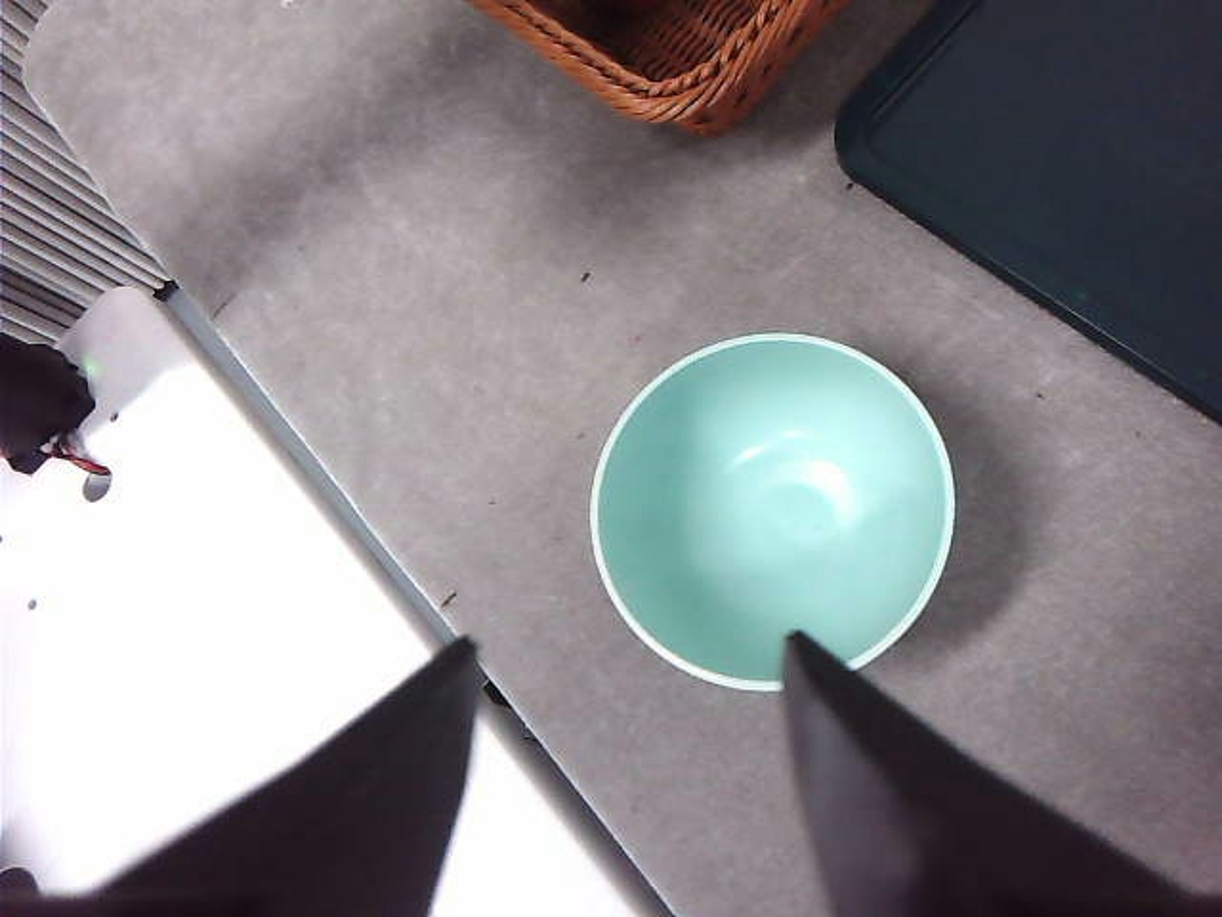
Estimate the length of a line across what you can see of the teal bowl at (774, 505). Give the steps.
Actual size ≈ 11.7 cm
Opposite edges: (594, 558), (950, 461)
Apparent size = √((950 - 594)² + (558 - 461)²) = 369 px
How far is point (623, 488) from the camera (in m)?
0.30
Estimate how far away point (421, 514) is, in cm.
38.9
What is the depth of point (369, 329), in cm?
43.0
